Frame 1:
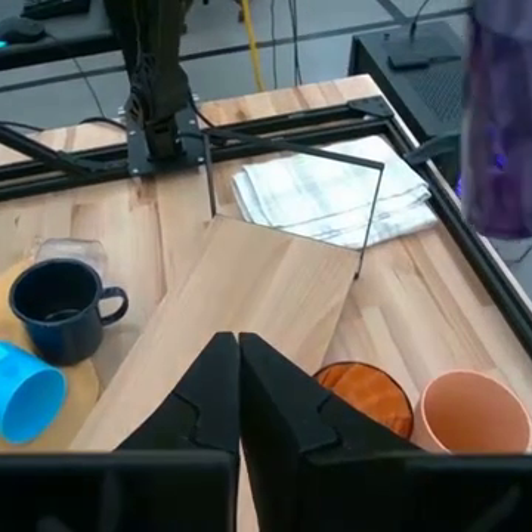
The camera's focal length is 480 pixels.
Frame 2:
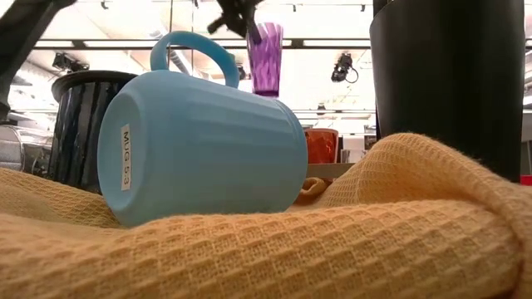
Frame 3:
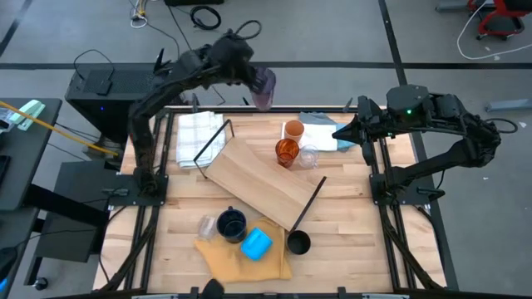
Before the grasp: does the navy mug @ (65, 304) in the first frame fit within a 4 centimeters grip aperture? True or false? false
